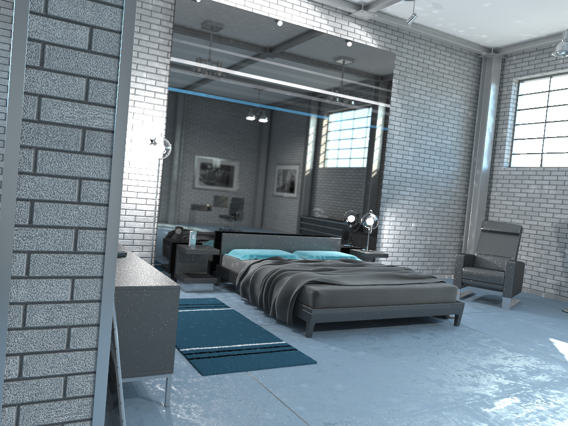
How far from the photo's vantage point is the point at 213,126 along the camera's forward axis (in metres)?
6.15

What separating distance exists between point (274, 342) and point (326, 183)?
11.3ft

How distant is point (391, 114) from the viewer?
772 cm

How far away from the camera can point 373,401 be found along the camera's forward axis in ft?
10.0

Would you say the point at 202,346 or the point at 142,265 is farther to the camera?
the point at 202,346

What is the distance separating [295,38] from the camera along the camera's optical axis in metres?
6.61

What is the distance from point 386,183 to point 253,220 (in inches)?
96.5

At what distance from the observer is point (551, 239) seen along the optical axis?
7540mm

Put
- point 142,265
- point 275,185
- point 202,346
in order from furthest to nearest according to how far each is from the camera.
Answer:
point 275,185
point 202,346
point 142,265

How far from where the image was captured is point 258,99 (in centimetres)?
642

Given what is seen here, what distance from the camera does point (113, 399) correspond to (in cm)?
182

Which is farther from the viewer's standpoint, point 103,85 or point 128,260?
point 128,260

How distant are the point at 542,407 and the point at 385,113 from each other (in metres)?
5.08

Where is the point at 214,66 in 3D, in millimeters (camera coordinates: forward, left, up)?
(6097, 856, 1812)

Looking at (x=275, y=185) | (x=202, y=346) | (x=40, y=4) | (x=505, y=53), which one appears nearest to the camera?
(x=40, y=4)

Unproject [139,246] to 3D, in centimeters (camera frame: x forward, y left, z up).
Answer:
(597, 175, -41)

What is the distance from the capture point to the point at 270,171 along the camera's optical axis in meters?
6.59

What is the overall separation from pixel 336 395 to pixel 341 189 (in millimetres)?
4387

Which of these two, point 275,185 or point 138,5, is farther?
point 275,185

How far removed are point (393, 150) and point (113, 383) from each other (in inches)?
262

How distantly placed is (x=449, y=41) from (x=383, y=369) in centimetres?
605

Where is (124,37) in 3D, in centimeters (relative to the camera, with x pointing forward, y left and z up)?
(143, 46, 51)

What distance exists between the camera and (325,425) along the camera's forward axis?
2682mm
